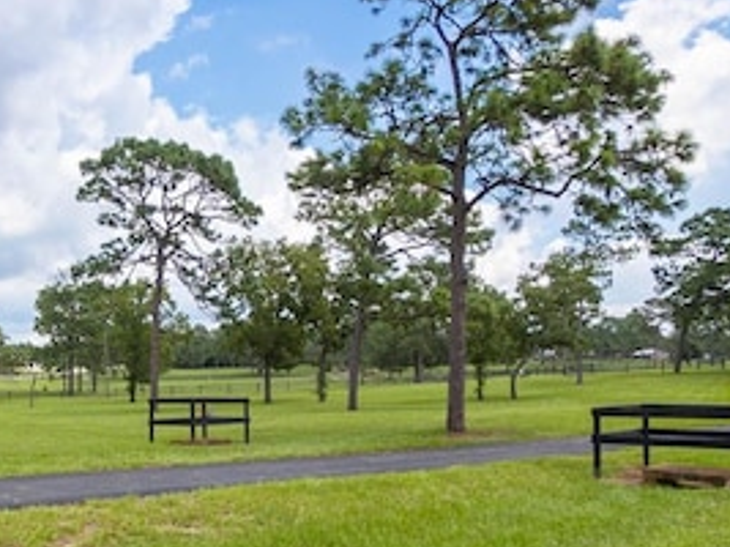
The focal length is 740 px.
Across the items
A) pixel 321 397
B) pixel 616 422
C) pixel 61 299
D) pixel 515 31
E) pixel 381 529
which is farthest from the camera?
pixel 61 299

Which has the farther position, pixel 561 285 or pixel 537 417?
pixel 561 285

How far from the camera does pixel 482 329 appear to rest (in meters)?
37.0

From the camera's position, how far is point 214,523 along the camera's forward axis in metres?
6.47

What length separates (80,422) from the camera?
22550mm

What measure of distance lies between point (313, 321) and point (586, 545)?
3070 cm

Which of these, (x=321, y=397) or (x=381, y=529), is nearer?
(x=381, y=529)

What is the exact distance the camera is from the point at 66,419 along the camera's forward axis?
24612mm

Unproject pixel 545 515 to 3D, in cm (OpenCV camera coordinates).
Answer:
(164, 234, 746)

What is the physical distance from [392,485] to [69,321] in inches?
2266

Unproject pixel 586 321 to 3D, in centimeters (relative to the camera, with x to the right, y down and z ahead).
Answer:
(1329, 339, 5181)

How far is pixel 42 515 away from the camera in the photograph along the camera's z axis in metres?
6.37

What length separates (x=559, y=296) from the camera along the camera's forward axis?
43988 mm

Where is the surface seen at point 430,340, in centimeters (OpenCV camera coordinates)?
(466, 565, 6252)

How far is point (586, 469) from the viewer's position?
35.4ft

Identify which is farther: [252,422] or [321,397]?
[321,397]

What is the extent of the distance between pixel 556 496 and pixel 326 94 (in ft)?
37.9

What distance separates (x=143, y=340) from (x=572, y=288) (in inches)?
993

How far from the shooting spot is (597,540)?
260 inches

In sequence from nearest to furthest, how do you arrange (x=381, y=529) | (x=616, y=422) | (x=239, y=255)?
(x=381, y=529)
(x=616, y=422)
(x=239, y=255)

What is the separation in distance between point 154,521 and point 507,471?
17.7 feet

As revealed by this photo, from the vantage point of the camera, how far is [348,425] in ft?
66.7

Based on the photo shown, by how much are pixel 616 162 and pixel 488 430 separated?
6.39 meters
